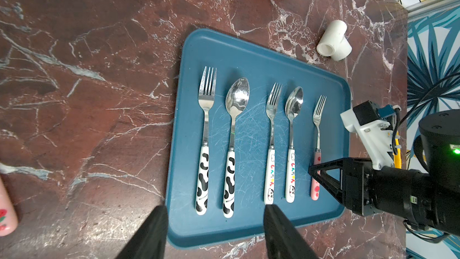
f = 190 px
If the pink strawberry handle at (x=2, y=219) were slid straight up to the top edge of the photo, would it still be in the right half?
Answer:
no
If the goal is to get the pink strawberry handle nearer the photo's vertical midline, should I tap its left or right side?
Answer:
left
